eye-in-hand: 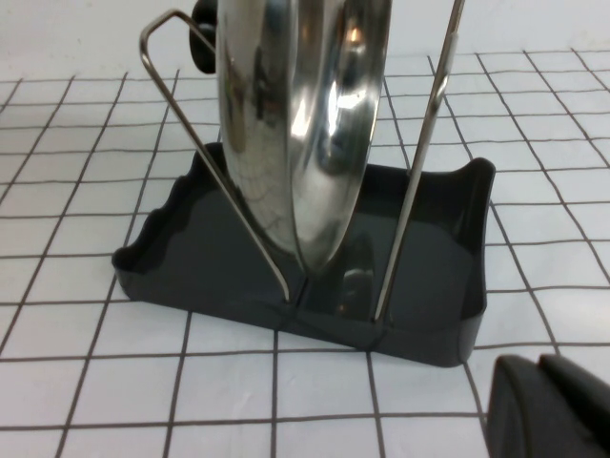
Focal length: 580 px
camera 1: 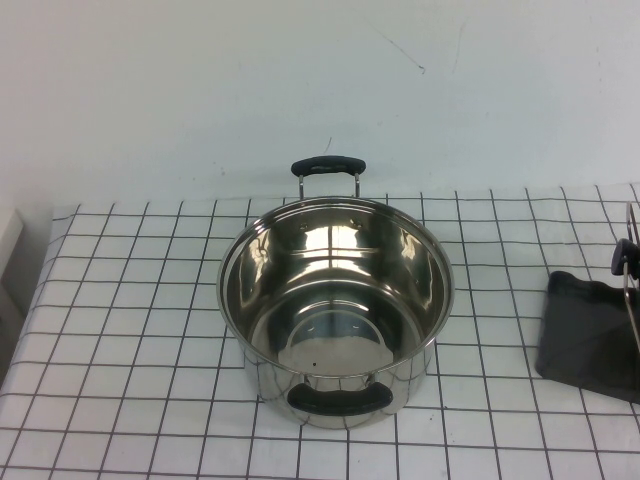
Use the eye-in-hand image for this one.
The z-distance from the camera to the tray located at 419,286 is 34.5 cm.
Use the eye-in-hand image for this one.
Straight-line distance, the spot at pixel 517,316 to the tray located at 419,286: 5.6 cm.
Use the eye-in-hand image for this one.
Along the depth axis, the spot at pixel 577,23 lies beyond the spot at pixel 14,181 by 12.6 cm.
